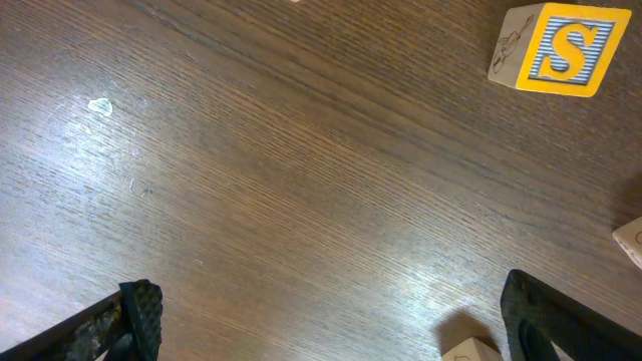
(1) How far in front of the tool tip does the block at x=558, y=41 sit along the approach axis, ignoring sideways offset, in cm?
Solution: 5.7 cm
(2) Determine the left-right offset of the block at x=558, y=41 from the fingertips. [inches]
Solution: right: 3.4 in
